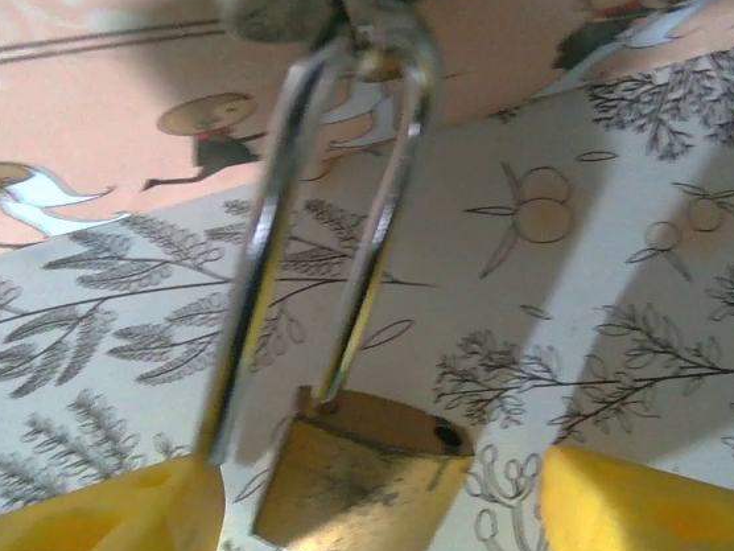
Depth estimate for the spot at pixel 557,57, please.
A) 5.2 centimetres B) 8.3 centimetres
B) 8.3 centimetres

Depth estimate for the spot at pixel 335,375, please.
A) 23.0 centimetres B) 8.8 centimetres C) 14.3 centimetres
B) 8.8 centimetres

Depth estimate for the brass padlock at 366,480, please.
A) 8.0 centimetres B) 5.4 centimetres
A) 8.0 centimetres

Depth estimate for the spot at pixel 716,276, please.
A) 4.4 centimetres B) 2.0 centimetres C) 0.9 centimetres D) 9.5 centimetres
D) 9.5 centimetres

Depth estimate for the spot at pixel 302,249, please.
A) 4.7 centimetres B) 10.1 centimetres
B) 10.1 centimetres

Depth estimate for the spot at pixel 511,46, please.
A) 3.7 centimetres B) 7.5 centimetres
B) 7.5 centimetres

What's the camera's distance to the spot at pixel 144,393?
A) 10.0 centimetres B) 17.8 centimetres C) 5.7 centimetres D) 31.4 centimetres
A) 10.0 centimetres

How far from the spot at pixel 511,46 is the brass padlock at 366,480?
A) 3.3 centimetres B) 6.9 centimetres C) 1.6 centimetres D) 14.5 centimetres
B) 6.9 centimetres

